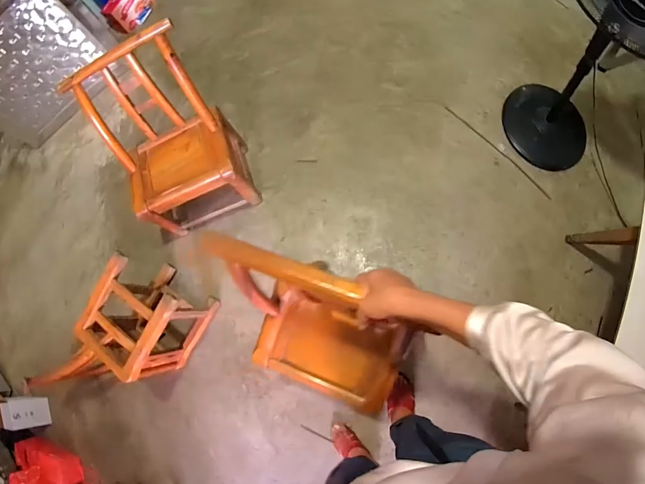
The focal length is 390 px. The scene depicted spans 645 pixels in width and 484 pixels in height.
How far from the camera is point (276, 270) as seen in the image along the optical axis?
0.620m

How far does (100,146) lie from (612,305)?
2.444 meters

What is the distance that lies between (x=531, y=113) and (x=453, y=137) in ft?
1.172

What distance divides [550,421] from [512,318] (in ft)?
0.648

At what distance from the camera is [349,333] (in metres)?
0.968

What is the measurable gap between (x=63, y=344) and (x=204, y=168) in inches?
43.84

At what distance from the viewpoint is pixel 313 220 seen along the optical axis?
1396mm

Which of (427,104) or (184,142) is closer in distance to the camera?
(184,142)

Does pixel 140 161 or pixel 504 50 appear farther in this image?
pixel 504 50

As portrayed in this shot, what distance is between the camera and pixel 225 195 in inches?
59.01

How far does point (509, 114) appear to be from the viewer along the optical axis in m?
1.356

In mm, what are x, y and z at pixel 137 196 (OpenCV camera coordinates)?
(-625, -149, 1200)

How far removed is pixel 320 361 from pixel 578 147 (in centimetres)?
130.5

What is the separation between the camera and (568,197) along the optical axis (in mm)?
1298

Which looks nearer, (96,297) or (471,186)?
(96,297)

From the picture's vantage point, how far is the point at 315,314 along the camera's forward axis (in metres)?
0.986

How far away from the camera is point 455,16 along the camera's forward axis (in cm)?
138.0

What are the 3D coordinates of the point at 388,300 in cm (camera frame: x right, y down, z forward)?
(9.2, 8.1, 52.7)

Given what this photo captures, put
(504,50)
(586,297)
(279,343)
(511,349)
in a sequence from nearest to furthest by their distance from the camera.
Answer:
(511,349), (279,343), (586,297), (504,50)

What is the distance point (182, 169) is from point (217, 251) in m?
0.648

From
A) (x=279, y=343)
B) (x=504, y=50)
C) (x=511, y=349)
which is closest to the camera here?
(x=511, y=349)

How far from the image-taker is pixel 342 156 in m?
1.409

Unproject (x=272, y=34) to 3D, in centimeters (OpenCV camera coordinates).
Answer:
(-21.0, -88.0, 147.1)
